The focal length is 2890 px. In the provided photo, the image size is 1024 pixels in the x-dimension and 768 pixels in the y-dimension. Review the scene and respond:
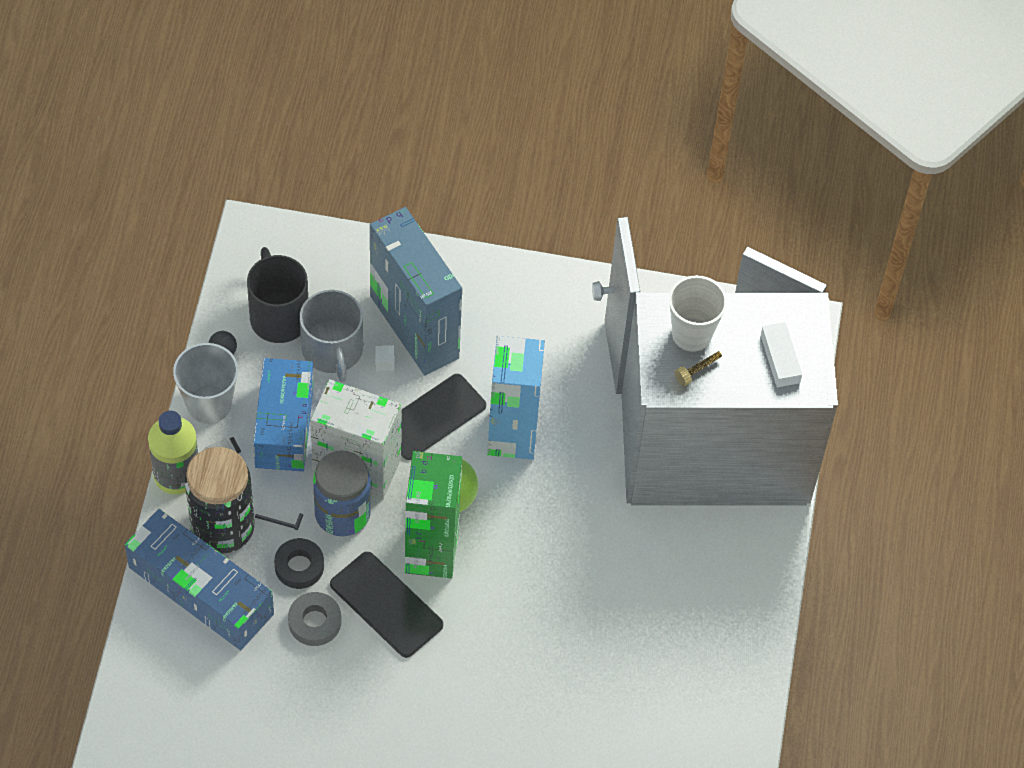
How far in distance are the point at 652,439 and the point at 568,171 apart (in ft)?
4.070

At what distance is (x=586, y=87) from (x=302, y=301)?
1192 millimetres

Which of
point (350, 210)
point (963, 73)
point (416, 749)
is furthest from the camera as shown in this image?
point (350, 210)

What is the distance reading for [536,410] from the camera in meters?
3.825

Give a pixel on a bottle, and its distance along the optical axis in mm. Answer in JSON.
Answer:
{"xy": [171, 451], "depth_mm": 3802}

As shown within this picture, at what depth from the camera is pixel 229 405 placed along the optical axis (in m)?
3.935

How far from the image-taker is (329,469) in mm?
3794

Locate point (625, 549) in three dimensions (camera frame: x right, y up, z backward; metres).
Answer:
(0.152, -0.222, -3.879)

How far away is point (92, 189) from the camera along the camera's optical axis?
4.858m

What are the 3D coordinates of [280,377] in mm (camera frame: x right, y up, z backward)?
(-314, 9, -3912)

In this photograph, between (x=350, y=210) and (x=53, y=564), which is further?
(x=350, y=210)

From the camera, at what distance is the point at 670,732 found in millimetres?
3748

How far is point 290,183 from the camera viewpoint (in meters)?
4.879

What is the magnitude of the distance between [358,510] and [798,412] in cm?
59.7

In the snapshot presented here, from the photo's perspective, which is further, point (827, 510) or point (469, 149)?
point (469, 149)

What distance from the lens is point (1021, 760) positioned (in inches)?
173.21

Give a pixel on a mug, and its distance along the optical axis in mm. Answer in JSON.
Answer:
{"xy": [276, 297], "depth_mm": 4053}

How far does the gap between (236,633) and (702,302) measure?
2.426 feet

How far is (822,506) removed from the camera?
15.115ft
